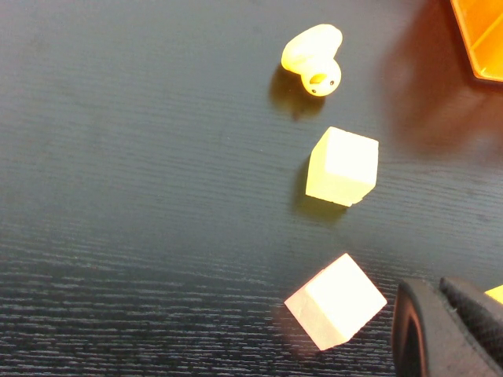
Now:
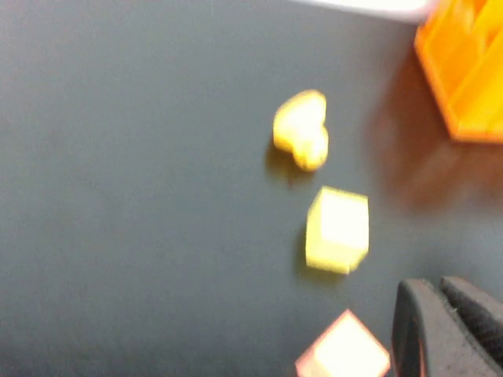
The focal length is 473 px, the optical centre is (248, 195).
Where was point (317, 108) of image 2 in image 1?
[333, 32]
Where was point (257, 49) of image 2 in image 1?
out of view
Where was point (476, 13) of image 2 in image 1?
out of view
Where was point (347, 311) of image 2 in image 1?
[345, 250]
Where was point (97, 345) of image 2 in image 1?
[72, 259]
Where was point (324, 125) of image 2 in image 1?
[337, 56]
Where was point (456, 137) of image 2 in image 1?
[477, 82]
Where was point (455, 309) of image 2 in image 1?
on the gripper
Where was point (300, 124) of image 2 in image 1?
[312, 47]
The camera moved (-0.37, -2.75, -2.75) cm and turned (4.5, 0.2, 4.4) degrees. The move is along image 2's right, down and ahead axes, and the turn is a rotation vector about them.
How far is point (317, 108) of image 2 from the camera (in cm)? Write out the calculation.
Match in image 1: (333, 32)
Lens distortion: small
With the camera's turn undone = (333, 32) rotated by (-4.5, -0.2, -4.4) degrees = (318, 67)
Shift in y = 67 - 108 = -41 px
Pixels from centre = 67 - 195 = -128 px
Depth = (focal length × move down - pixels from centre × move ahead) / shift = (473 × (-2.75) - (-128) × (-2.75)) / (-41) = (-1300.75 - 352) / (-41) = -1652.75 / (-41) = 40.3 cm
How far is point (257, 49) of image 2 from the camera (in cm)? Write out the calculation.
Match in image 1: out of view, so can't triangulate
Depth ≈ 49.6 cm
